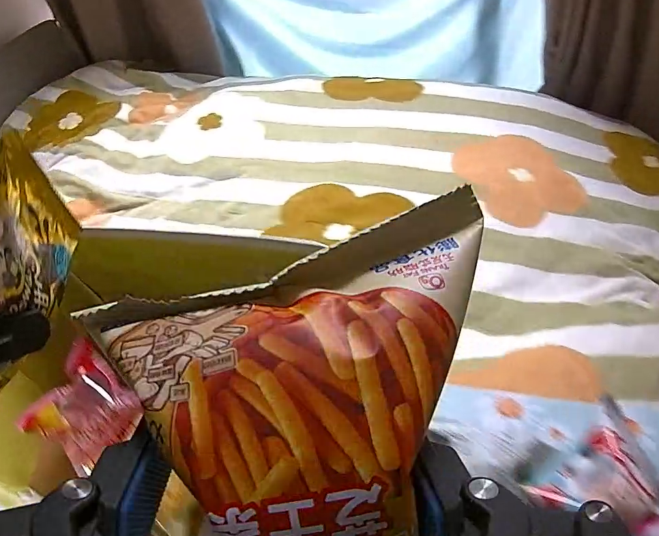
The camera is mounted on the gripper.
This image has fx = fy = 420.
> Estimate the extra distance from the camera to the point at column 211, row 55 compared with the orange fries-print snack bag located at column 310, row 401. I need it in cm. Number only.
122.2
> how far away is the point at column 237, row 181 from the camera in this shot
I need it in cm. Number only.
81.2
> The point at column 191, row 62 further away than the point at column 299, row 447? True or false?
true
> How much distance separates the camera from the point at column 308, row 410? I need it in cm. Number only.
7.8
